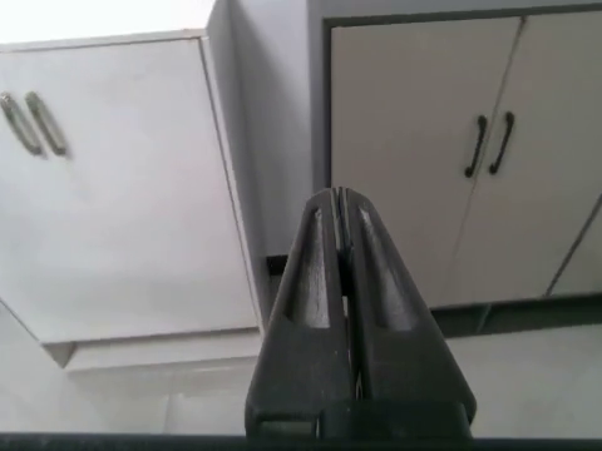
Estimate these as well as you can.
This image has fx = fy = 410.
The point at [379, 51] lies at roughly 60.0 cm from the camera.
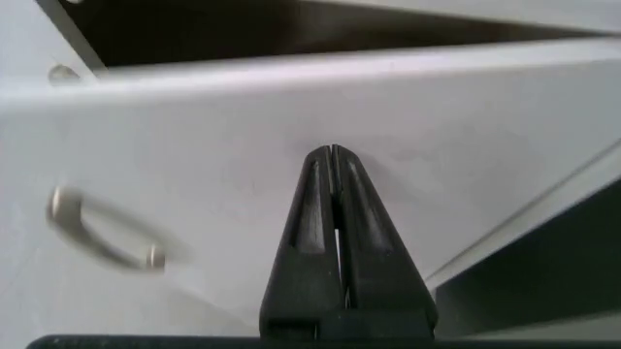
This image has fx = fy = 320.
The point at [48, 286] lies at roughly 89.5 cm from the camera.
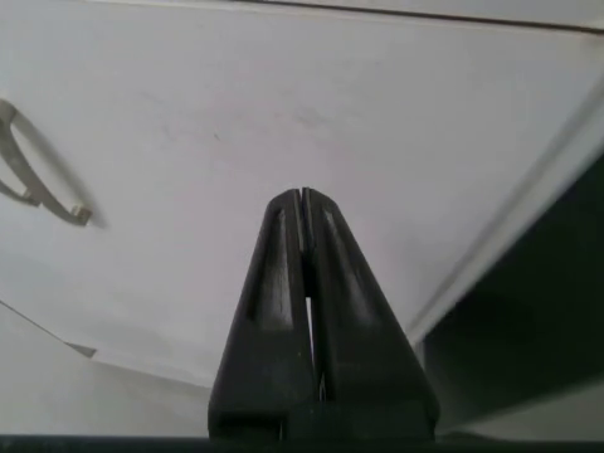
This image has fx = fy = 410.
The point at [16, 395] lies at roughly 83.3 cm from the camera.
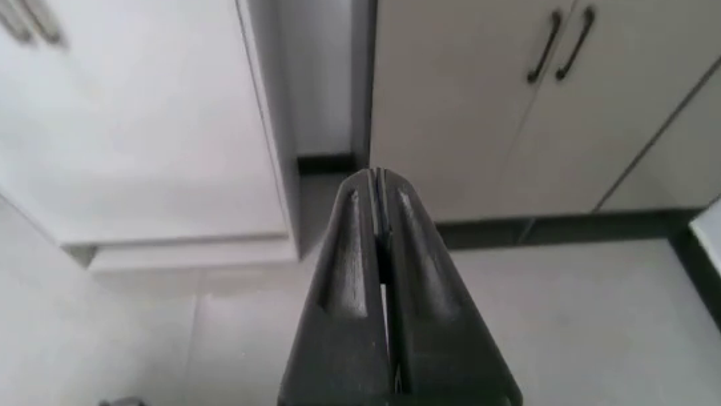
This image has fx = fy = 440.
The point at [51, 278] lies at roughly 100.4 cm from the camera.
